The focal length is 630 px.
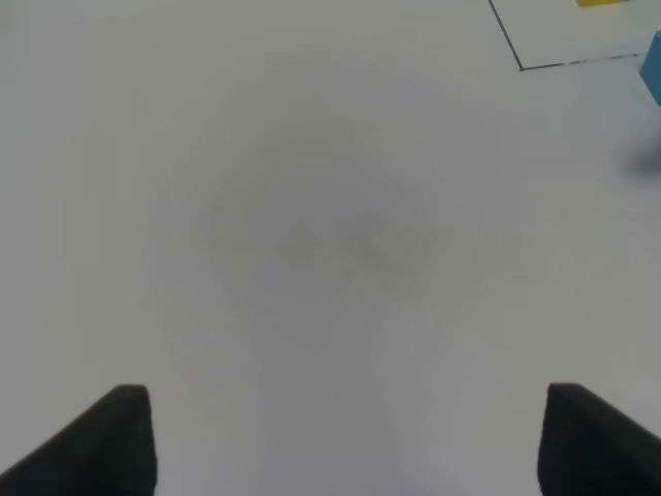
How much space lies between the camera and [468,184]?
44.5cm

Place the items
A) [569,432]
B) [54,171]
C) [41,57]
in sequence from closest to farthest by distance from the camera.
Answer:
[569,432] → [54,171] → [41,57]

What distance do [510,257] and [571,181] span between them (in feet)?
0.262

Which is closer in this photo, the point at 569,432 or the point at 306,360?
the point at 569,432

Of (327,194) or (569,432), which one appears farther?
(327,194)

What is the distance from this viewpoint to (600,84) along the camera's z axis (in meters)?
0.492

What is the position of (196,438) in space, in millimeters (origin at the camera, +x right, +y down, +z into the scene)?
(-74, 109, 354)

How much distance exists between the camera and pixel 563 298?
1.278ft

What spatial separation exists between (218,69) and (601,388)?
37.8 centimetres

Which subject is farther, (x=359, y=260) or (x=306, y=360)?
(x=359, y=260)

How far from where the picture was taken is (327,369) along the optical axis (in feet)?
1.223

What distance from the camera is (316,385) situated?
36.7cm

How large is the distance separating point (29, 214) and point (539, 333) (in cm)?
35.7

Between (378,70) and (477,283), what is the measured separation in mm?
212

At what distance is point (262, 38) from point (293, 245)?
0.726ft

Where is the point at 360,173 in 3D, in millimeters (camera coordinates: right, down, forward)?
(23, -52, 457)

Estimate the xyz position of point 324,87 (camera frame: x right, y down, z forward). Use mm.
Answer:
(-4, -127, 510)

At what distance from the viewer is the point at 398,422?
352 mm

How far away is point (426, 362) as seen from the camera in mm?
371

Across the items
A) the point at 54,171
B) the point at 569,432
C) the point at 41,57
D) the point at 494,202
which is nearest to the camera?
the point at 569,432

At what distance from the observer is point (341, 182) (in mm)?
454

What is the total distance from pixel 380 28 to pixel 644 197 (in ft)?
0.849

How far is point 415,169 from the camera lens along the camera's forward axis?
45.5 centimetres
